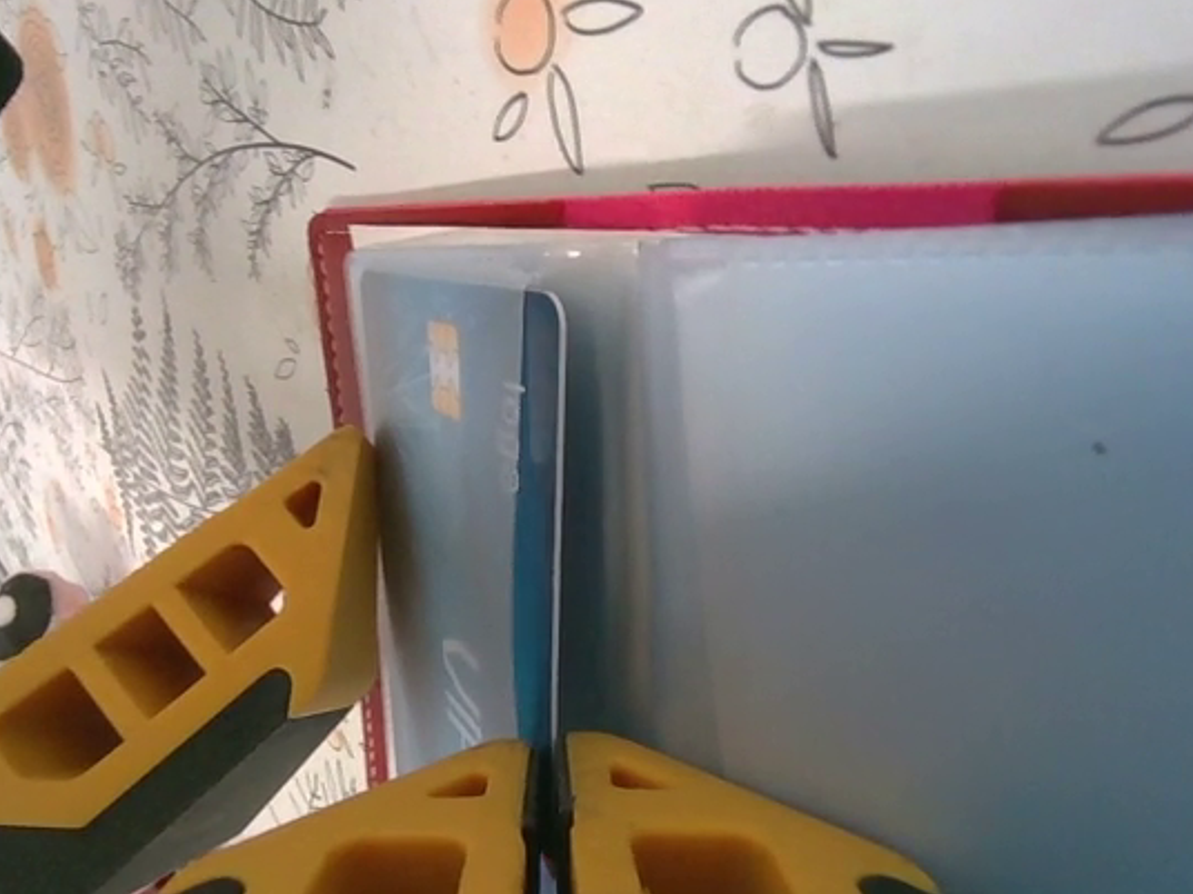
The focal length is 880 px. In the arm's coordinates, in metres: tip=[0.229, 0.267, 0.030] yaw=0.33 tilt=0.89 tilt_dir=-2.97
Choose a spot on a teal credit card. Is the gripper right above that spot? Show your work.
Teal credit card: at (475, 530)
Where the gripper would land: (606, 748)
Offset right in the picture ≈ -0.020 m
Offset up in the picture ≈ 0.021 m
Picture right, in the arm's axes = (cos(yaw), sin(yaw)) = (cos(0.33), sin(0.33)) = (0.946, 0.324)
Picture up, in the arm's axes = (-sin(yaw), cos(yaw)) = (-0.324, 0.946)
Move = offset right * picture right + offset up * picture up = -0.020 * (0.946, 0.324) + 0.021 * (-0.324, 0.946) = (-0.026, 0.013) m
New position = tip + move = (0.229, 0.267) + (-0.026, 0.013) = (0.203, 0.280) m
Length of the move = sqrt((-0.026)^2 + 0.013^2) = 0.029 m
Lined up (within 0.02 m)? 0.029 >= 0.02, so no
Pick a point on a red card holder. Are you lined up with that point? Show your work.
Red card holder: at (764, 205)
Where the gripper would land: (606, 748)
Offset right in the picture ≈ 0.012 m
Offset up in the picture ≈ 0.058 m
Picture right, in the arm's axes = (cos(yaw), sin(yaw)) = (cos(0.33), sin(0.33)) = (0.946, 0.324)
Picture up, in the arm's axes = (-sin(yaw), cos(yaw)) = (-0.324, 0.946)
Move = offset right * picture right + offset up * picture up = 0.012 * (0.946, 0.324) + 0.058 * (-0.324, 0.946) = (-0.007, 0.059) m
New position = tip + move = (0.229, 0.267) + (-0.007, 0.059) = (0.222, 0.326) m
Length of the move = sqrt((-0.007)^2 + 0.059^2) = 0.059 m
Lined up (within 0.02 m)? 0.059 >= 0.02, so no
